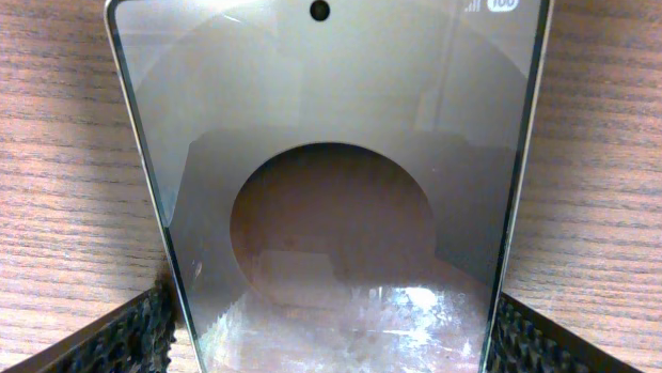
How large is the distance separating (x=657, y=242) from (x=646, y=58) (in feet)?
0.152

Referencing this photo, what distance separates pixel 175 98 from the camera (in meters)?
0.066

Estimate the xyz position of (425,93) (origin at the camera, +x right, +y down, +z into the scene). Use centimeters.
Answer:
(1.8, -1.7, 6.5)

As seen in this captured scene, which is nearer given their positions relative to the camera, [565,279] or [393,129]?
[393,129]

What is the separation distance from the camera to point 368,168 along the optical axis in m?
0.071

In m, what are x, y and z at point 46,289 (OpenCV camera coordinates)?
(-0.079, 0.028, 0.096)

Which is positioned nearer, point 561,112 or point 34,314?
point 561,112

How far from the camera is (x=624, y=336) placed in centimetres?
9.7

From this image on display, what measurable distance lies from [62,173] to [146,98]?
0.115 ft

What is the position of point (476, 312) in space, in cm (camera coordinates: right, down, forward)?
(3.6, 3.1, 8.4)

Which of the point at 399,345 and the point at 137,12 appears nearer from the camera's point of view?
the point at 137,12

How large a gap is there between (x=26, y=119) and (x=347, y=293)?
0.083 m

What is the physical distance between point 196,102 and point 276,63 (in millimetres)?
17

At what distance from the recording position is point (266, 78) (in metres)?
0.064

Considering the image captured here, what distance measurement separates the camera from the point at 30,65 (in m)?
0.072

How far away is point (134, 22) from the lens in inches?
2.47

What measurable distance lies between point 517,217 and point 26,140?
0.381 feet

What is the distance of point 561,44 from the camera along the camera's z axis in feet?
0.223

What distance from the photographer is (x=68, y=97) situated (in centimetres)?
7.5

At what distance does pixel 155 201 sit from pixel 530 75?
0.080 metres

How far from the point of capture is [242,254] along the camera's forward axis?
0.081m
